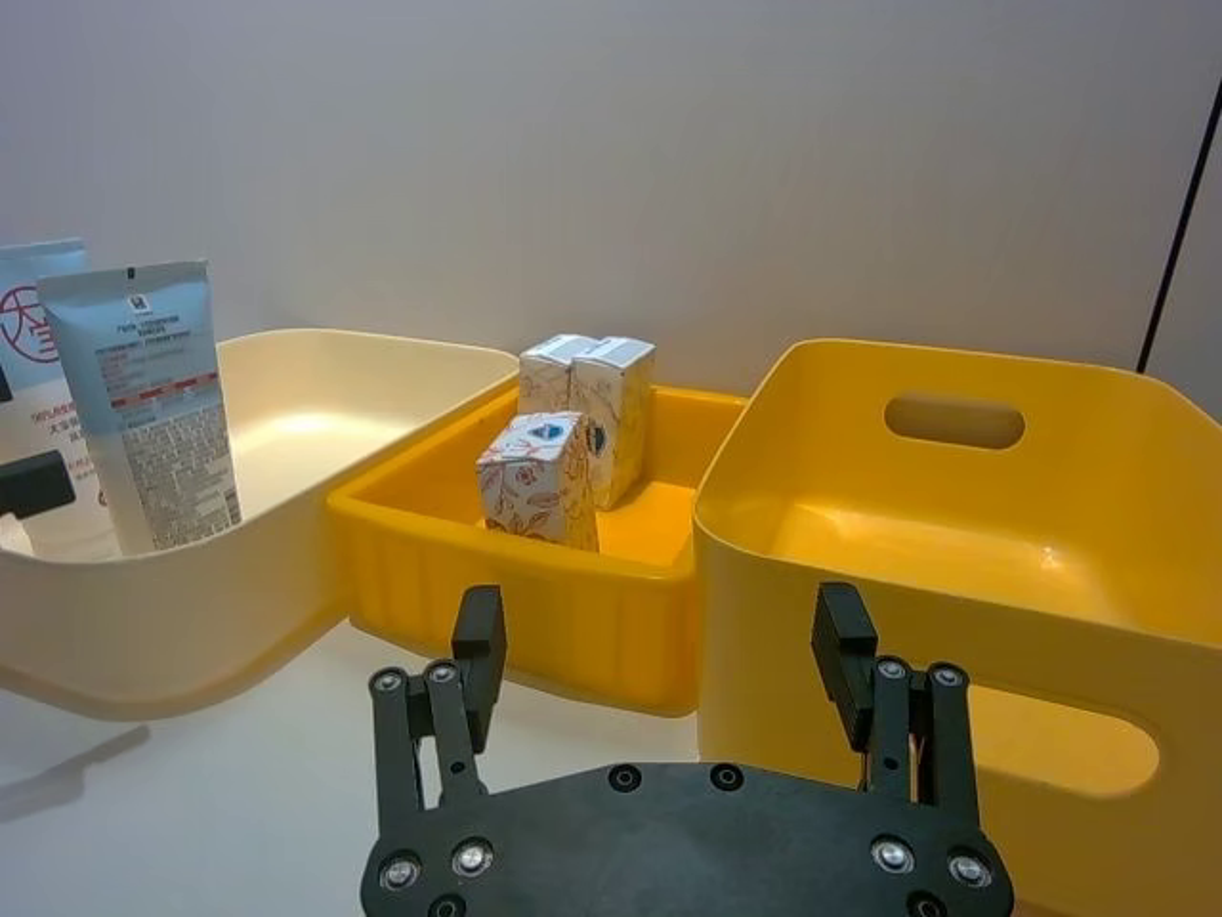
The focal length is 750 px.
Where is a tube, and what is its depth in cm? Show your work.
Position in the image: (134, 329)
Opposite edges: (81, 417), (223, 397)
Span in pixels = √((223 − 81)² + (417 − 397)²) = 143 px
Actual span ≈ 5.9 cm
Depth = focal length × actual span / span in pixels = 750 × 5.9 / 143 = 30.9 cm
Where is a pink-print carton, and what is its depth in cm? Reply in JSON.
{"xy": [531, 469], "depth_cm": 31.6}
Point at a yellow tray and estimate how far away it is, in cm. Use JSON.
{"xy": [600, 625], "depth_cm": 31.8}
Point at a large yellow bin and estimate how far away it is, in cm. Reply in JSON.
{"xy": [1020, 511], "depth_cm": 46.3}
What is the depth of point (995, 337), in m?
0.450
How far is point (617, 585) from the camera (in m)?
0.301
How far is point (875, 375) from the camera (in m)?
0.469
